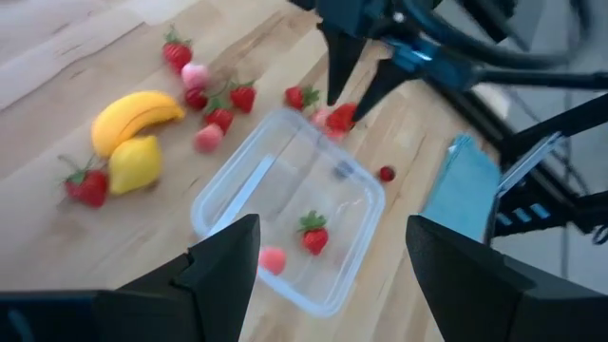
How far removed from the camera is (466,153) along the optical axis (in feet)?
1.881

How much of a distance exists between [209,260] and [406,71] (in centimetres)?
23.3

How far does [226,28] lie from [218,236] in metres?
0.418

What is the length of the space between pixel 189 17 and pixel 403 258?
1.446 ft

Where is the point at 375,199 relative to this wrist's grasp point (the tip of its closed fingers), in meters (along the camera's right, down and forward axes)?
(0.072, 0.011, 0.256)

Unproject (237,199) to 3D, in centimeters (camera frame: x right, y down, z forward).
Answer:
(-7.8, 3.0, 35.2)

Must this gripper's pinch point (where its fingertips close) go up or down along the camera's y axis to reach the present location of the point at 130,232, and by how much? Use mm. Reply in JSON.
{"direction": "down", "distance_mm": 37}

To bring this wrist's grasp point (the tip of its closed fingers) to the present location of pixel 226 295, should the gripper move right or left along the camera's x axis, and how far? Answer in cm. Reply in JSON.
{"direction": "left", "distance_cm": 2.9}

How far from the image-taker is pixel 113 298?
1.45 inches

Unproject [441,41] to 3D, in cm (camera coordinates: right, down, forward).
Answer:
(9.9, -9.7, 22.4)

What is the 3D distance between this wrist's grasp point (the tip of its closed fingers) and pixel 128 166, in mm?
246

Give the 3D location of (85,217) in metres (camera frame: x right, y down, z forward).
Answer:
(-0.204, 0.040, 0.281)

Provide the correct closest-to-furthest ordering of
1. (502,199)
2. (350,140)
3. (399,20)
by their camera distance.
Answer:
(399,20) → (350,140) → (502,199)

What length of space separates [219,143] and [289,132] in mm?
97

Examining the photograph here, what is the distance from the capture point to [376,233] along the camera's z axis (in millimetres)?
428

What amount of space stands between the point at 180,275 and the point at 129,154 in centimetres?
26.3

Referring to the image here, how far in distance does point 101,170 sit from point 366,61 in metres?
0.441

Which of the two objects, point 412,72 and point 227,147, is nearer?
point 412,72

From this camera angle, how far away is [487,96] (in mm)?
690

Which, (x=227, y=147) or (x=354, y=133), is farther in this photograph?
(x=354, y=133)

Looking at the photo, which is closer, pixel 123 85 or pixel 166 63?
pixel 123 85

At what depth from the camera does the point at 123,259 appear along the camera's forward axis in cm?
28.3

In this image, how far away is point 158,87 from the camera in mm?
354

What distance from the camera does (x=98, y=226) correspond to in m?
0.283

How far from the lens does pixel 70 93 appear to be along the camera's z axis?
0.309 metres

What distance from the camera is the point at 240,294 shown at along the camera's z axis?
0.277 feet

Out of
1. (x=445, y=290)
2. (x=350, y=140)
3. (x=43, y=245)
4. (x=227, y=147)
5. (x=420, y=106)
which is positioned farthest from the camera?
(x=420, y=106)
